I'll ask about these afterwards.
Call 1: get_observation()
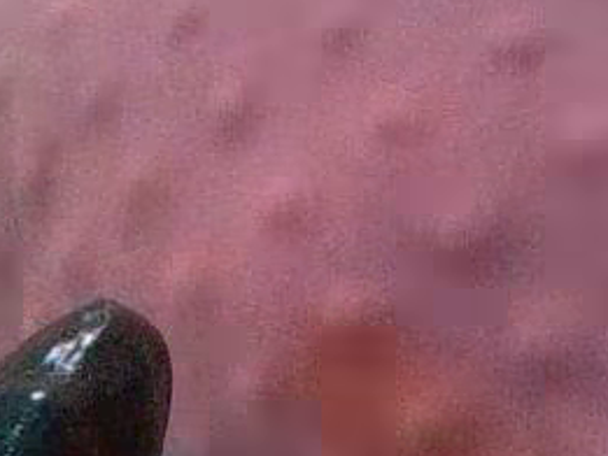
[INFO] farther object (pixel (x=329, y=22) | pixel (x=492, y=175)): pixel (x=329, y=22)
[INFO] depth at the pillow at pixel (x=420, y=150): 14 cm
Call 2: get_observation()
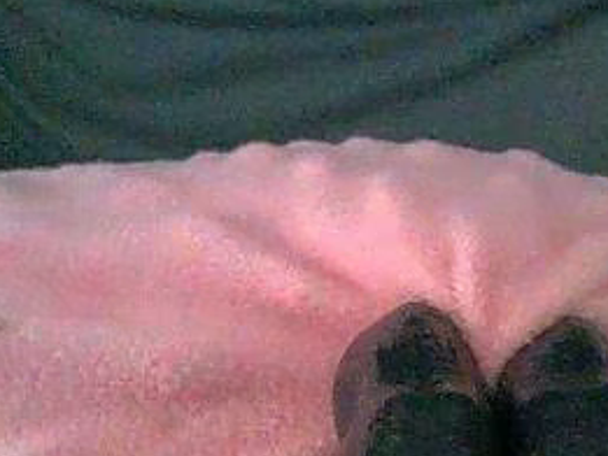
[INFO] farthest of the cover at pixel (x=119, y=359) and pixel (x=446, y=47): pixel (x=446, y=47)
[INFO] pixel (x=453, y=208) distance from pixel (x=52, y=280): 5 cm
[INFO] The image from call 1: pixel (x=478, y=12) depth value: 15 cm
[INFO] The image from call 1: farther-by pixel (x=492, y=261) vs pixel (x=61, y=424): 5 cm
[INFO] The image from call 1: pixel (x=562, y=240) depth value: 13 cm
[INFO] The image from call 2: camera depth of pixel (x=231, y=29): 52 cm
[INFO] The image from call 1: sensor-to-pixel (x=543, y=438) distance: 12 cm
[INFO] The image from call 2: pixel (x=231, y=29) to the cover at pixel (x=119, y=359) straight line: 42 cm
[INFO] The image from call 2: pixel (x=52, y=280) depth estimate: 13 cm
